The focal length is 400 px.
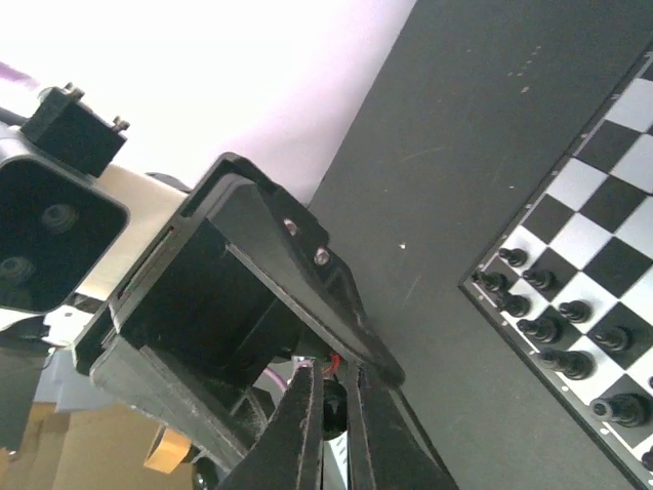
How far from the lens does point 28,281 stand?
0.379ft

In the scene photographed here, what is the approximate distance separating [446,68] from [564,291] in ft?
1.032

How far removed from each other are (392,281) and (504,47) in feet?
0.901

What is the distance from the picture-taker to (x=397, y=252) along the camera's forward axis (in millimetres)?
476

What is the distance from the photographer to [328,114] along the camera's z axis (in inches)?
27.25

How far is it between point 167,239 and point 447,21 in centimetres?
49.6

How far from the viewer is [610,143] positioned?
287mm

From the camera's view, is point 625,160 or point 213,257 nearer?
point 213,257

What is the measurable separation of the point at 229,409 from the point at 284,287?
6.3 cm

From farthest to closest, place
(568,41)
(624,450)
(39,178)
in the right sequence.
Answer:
(568,41) → (624,450) → (39,178)

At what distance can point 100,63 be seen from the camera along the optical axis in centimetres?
54.9

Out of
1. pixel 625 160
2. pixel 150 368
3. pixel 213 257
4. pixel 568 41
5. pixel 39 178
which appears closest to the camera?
pixel 39 178

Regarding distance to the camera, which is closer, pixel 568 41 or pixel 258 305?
pixel 258 305

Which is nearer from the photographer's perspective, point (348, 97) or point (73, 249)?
point (73, 249)

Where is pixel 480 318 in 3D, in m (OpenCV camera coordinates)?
(0.137, 0.066, 0.359)

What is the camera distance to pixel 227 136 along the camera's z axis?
0.660m

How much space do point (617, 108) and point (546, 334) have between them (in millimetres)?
171

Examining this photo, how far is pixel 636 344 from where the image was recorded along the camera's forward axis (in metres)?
0.245

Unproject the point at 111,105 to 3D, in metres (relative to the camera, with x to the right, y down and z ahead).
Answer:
(-0.316, -0.205, 0.581)

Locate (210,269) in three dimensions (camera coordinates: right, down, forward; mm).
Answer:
(-43, 9, 148)

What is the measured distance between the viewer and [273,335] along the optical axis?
17.5 cm

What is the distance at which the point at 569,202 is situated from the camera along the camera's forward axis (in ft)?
0.988

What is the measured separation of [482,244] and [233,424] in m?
0.316
